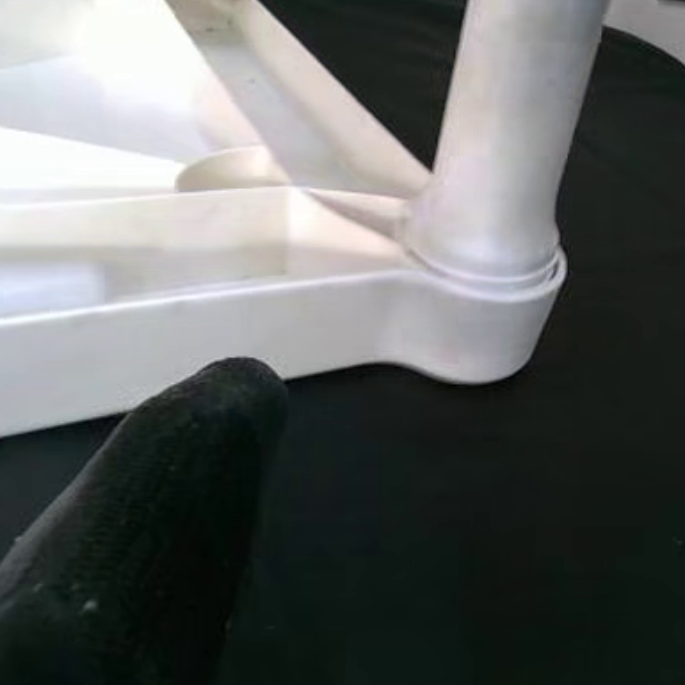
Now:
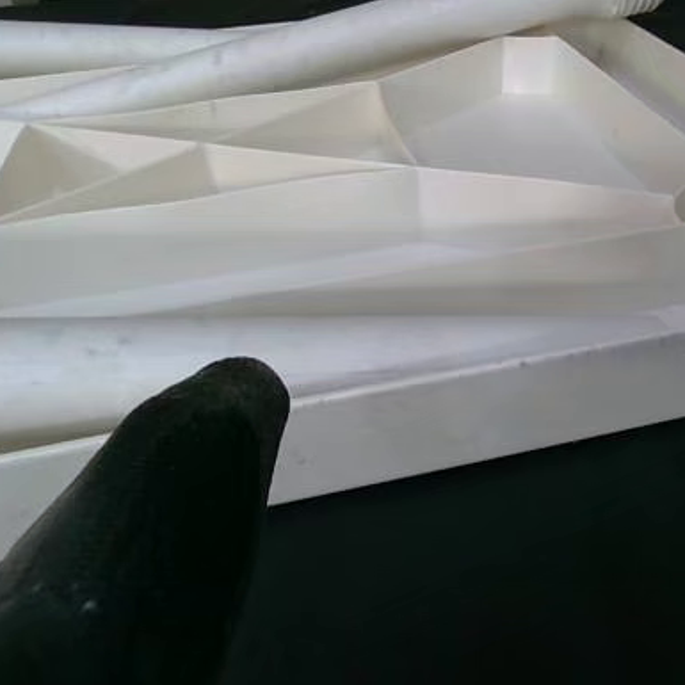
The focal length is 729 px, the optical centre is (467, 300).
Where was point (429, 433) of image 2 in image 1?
out of view
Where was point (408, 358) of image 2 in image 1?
out of view
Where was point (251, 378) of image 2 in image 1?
on the gripper
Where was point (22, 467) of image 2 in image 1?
out of view
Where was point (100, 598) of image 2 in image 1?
on the gripper
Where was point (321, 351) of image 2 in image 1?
out of view
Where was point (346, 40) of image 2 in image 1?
out of view
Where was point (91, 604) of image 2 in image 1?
on the gripper
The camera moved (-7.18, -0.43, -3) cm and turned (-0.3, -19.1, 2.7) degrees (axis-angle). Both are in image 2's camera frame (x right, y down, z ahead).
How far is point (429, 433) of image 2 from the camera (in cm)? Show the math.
Same point in image 1: out of view, so can't triangulate
Estimated depth ≈ 16.7 cm
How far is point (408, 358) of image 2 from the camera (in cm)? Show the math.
Same point in image 1: out of view, so can't triangulate
Estimated depth ≈ 17.1 cm
